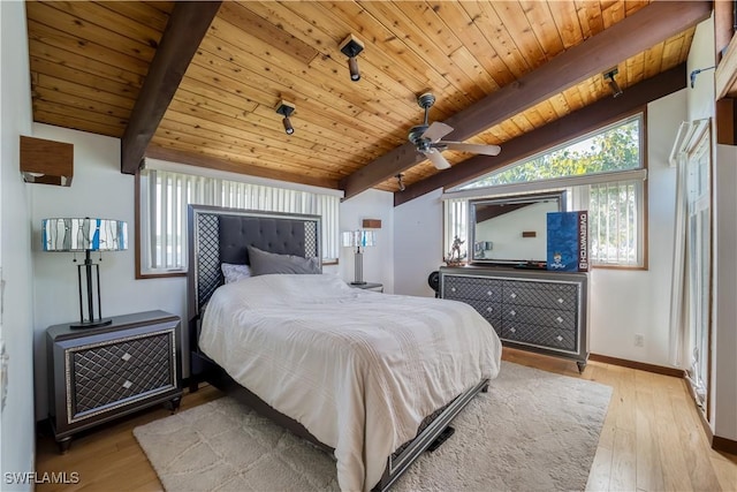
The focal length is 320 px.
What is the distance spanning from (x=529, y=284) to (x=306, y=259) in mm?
2620

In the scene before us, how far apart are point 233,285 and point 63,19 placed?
6.63ft

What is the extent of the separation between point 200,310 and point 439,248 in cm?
351

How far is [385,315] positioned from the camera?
7.63ft

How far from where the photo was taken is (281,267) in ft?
11.0

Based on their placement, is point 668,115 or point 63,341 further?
point 668,115

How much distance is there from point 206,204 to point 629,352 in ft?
15.9

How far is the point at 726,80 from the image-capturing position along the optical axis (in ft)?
6.24

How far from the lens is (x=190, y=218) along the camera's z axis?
3100 mm

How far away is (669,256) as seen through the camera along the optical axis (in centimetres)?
329

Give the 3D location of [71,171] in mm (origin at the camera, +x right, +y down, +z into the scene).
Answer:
(-1407, -355, 1511)

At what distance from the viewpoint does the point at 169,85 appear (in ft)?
6.54

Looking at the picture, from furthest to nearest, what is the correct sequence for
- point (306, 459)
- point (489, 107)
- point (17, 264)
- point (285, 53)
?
point (489, 107), point (285, 53), point (306, 459), point (17, 264)

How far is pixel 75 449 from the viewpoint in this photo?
2143 millimetres

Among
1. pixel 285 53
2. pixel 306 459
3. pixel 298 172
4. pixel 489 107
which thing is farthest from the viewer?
pixel 298 172

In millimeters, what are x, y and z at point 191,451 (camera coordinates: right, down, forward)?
(-1160, 1345, 2090)

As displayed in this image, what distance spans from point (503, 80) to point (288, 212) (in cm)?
275

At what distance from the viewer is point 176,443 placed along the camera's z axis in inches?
85.6

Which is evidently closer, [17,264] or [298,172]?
[17,264]

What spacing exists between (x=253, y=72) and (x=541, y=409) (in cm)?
354

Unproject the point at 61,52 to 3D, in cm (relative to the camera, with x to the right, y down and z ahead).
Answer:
(-191, -120, 198)

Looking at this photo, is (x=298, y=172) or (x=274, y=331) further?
(x=298, y=172)

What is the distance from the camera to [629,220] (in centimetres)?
355
